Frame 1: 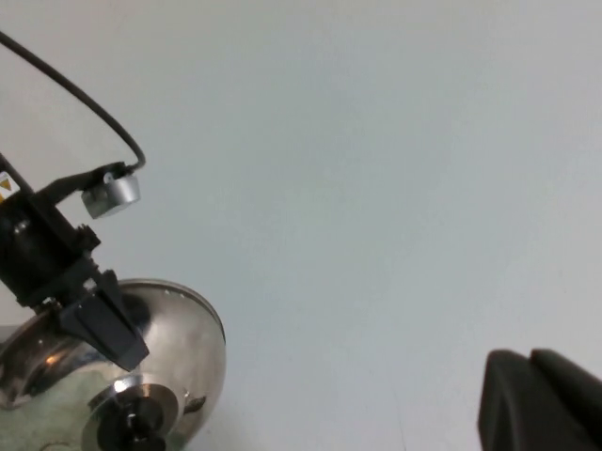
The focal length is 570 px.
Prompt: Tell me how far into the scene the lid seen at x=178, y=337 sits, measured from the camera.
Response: 48.5cm

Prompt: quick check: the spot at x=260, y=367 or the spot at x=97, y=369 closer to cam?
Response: the spot at x=97, y=369

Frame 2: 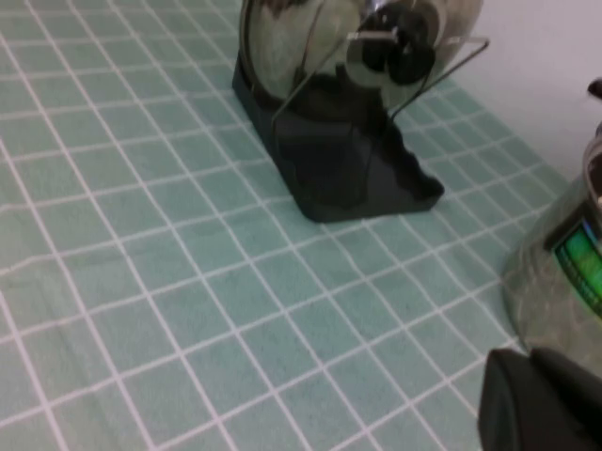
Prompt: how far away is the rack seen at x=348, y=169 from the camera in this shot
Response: 52.1cm

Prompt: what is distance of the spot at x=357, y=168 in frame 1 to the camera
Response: 68.2cm

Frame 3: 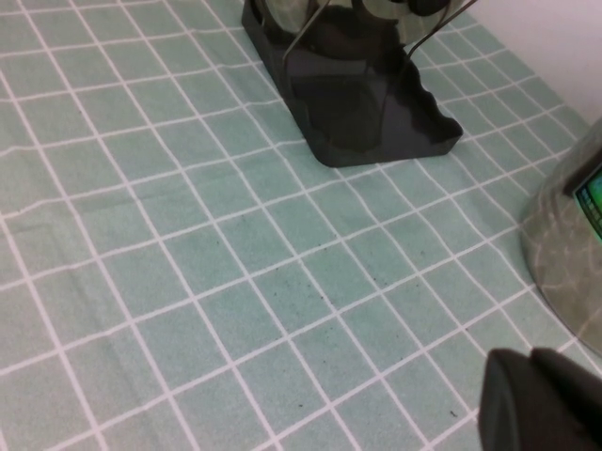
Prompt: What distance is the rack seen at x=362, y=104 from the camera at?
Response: 51.1cm

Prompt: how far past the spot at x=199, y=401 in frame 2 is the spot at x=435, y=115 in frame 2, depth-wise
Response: 29.5cm

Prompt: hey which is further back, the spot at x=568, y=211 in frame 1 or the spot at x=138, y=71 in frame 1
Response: the spot at x=138, y=71 in frame 1

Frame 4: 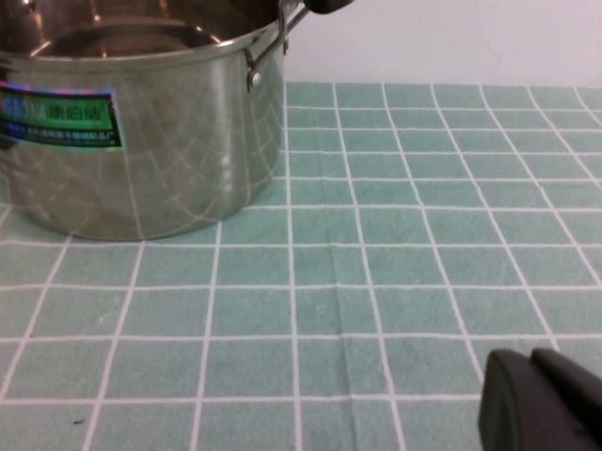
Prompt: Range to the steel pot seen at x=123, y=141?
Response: 32.4cm

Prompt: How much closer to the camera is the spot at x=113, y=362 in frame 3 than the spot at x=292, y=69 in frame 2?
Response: 14.4cm

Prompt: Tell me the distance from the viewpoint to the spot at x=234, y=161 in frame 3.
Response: 42.5cm

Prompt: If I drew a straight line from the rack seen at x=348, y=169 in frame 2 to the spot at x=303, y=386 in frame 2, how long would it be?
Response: 22.8cm

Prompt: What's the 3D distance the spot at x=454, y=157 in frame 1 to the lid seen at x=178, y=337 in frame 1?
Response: 35.9cm

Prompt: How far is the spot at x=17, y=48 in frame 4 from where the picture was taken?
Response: 42.1cm

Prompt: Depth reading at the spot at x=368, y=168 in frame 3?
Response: 46.3cm

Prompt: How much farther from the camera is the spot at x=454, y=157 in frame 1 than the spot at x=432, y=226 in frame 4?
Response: 23.8cm

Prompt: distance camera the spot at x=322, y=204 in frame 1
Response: 70.1cm

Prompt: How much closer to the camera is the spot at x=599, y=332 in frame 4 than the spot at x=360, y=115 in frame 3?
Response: 17.1cm

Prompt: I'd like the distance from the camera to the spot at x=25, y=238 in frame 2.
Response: 37.2cm

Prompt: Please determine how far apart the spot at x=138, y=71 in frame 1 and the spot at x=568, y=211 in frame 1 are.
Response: 53.1cm

